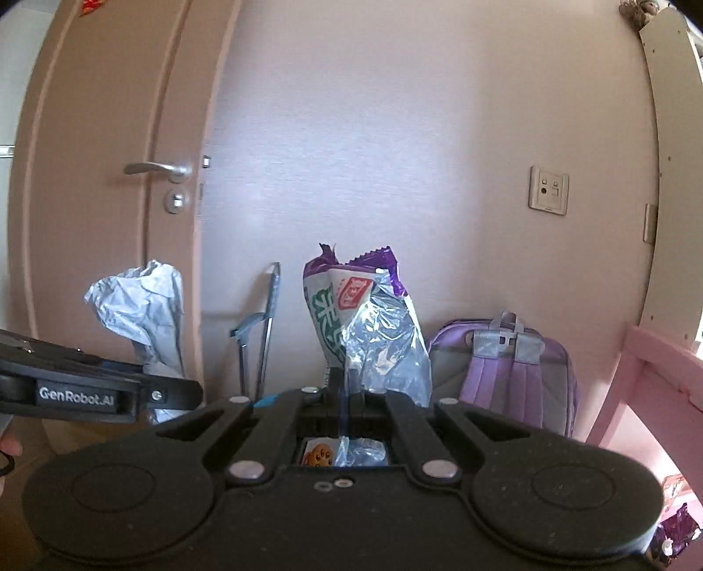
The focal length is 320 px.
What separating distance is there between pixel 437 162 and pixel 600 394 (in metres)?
0.626

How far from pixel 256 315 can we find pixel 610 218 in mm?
781

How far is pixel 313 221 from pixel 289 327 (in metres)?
0.235

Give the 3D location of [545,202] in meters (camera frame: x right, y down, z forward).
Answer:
(0.382, -0.183, 0.519)

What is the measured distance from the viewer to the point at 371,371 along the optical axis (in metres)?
0.128

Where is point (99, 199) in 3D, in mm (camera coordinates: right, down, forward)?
(-585, -234, 581)

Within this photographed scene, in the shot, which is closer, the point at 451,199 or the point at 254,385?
the point at 451,199

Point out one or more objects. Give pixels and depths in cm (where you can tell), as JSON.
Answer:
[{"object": "wall socket", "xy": [548, 191], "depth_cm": 51.2}, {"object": "purple-and-white snack wrapper", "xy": [365, 316], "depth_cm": 13.1}, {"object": "purple backpack", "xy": [519, 374], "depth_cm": 49.4}, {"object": "grey bag", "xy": [141, 312]}, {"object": "metal handle", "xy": [163, 169], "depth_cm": 52.1}, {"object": "pale wall", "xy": [396, 132], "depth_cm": 56.7}]

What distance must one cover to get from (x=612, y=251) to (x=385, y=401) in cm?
67.6

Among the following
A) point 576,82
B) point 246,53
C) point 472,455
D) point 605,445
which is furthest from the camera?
point 246,53

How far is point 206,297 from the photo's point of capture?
2.452ft

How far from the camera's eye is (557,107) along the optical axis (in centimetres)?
46.4

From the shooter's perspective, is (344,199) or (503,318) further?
(344,199)

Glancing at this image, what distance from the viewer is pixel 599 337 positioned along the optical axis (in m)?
0.532

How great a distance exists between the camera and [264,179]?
65.0cm

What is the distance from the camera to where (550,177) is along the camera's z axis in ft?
1.656

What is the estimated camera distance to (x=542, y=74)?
0.453 meters

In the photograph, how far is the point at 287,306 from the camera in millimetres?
697
